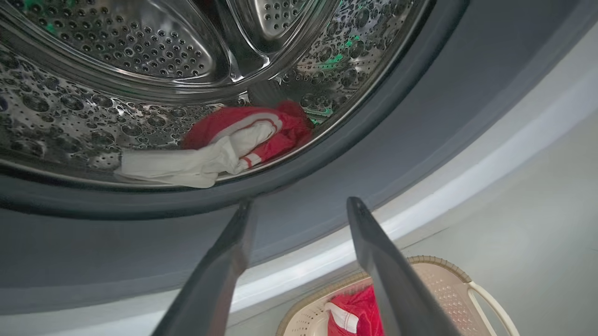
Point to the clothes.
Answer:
(243, 140)

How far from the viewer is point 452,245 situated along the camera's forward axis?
1.382 feet

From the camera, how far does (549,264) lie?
1.266ft

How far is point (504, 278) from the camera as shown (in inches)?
15.07

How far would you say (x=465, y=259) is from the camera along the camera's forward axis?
404 millimetres

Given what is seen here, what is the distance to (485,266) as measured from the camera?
397 mm

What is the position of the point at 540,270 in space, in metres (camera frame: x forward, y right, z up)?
(0.382, 0.422, -0.187)

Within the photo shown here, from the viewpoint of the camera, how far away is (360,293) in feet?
0.951

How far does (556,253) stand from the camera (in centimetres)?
39.3

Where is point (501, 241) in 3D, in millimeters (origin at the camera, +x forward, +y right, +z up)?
(414, 371, -143)

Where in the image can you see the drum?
[116,41]

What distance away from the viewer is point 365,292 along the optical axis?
0.958 ft
